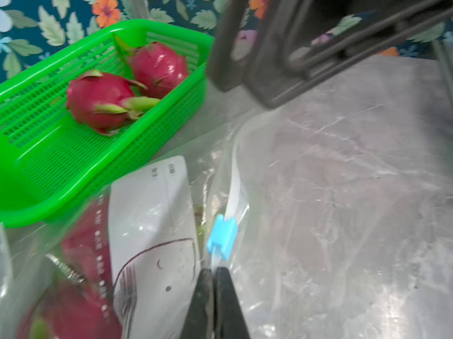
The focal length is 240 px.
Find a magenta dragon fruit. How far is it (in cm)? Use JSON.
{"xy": [103, 103], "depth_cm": 36.2}
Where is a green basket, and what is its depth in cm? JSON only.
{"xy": [22, 162], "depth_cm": 40.2}
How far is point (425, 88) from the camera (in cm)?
43.6
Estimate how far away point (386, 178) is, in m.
0.32
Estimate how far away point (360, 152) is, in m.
0.35
